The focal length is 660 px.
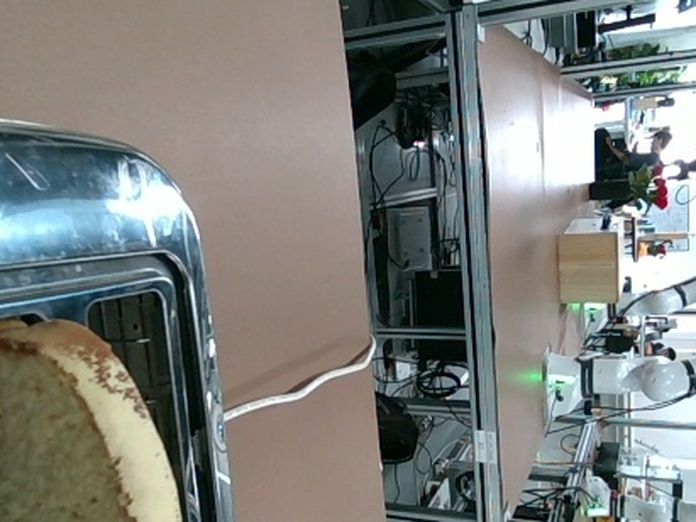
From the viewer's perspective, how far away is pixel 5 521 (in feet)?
0.599

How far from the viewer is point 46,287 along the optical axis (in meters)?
0.204

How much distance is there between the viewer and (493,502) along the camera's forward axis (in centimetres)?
149.8

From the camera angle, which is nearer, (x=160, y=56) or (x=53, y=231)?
(x=53, y=231)

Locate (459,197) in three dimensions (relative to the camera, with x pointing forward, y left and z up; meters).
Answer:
(1.398, -0.240, 0.133)

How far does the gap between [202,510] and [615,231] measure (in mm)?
2266

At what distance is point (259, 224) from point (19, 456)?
1.503 ft

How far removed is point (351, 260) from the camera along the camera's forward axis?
2.622ft

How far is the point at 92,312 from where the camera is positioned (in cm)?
23.3

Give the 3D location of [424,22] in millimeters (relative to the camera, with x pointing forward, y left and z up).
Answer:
(1484, -171, 523)

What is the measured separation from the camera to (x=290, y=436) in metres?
0.661

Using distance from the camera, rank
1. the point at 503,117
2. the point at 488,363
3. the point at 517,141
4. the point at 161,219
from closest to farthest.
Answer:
1. the point at 161,219
2. the point at 488,363
3. the point at 503,117
4. the point at 517,141

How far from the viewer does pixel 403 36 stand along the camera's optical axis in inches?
60.26

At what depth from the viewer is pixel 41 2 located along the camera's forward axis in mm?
429

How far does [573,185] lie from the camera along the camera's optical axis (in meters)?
2.675

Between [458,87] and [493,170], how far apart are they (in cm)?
20.4

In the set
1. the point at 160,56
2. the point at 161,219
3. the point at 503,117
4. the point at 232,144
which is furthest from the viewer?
the point at 503,117

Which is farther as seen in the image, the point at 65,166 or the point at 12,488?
the point at 65,166

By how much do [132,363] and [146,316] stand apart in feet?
0.060

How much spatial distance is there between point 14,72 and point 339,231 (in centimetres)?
41.8

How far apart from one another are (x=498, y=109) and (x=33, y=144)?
141.7 centimetres

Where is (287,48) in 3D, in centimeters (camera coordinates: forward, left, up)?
(68.7, 6.0, 21.3)

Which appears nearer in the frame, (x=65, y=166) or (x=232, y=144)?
(x=65, y=166)
